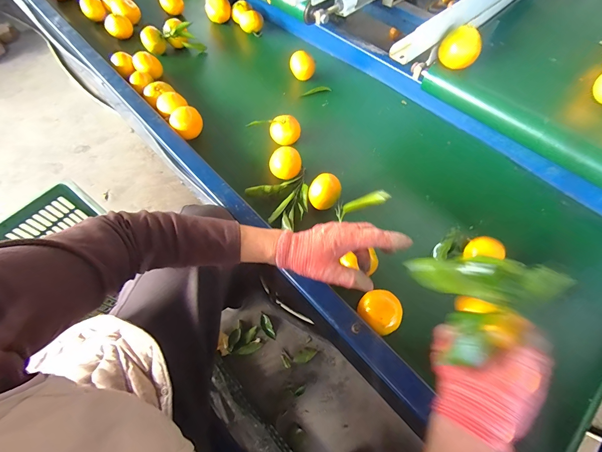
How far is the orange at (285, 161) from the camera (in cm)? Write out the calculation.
Edge pixels: (285, 146), (285, 180)
Physical size ≈ 6.7 cm
Apparent size = 180 − 146 = 34 px
Focal length ≈ 290 px
Depth = focal length × physical size / apparent size = 290 × 6.7 / 34 = 57.1 cm
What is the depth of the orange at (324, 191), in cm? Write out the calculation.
Edge pixels: (324, 172), (324, 210)
Physical size ≈ 7.0 cm
Apparent size = 210 − 172 = 38 px
Depth = focal length × physical size / apparent size = 290 × 7.0 / 38 = 53.4 cm
